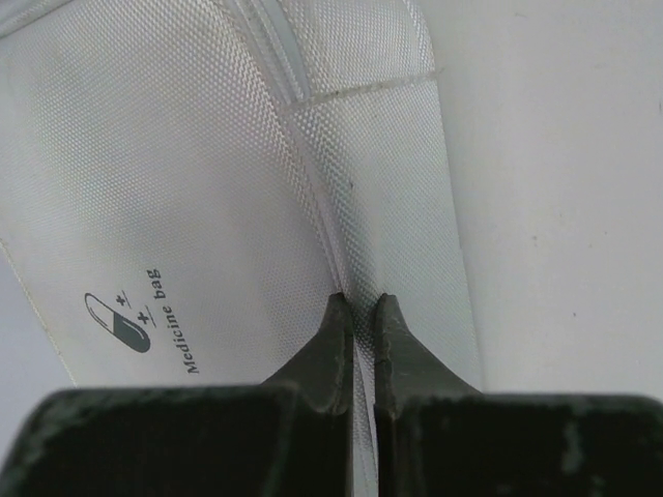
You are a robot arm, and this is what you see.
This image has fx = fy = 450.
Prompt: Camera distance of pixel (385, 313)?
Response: about 121 mm

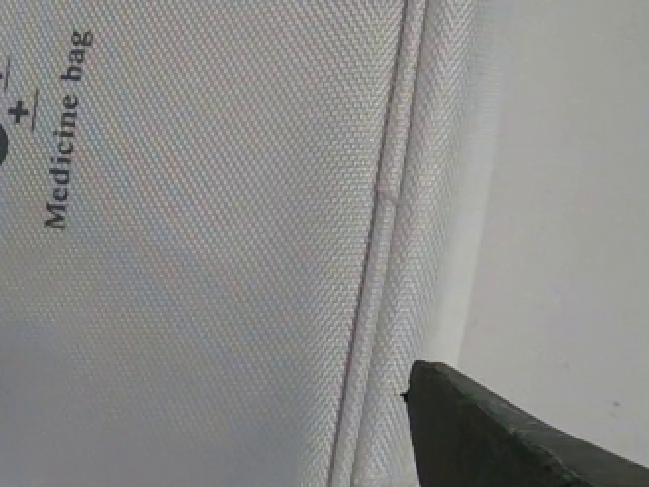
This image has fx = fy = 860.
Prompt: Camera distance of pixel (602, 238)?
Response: about 279 mm

